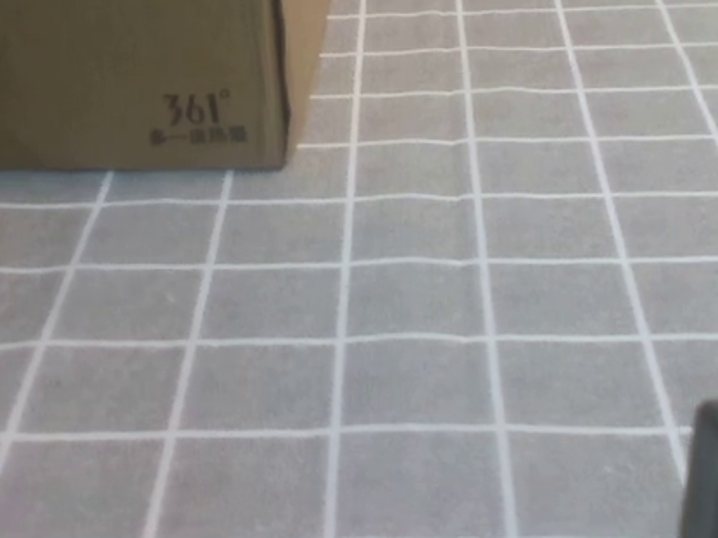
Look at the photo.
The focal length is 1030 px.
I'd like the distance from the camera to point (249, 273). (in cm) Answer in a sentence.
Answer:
The photo places point (249, 273) at a depth of 36.3cm.
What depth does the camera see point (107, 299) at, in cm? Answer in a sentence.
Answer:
Relative to the camera, point (107, 299) sits at a depth of 35.6cm.
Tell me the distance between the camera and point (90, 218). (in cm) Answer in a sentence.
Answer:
The photo places point (90, 218) at a depth of 39.2cm.
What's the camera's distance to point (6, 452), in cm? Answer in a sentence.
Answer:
The estimated depth of point (6, 452) from the camera is 30.3cm.
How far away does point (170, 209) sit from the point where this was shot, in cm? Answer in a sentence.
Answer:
The distance from the camera to point (170, 209) is 39.4cm.
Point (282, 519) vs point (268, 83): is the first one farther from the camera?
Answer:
No
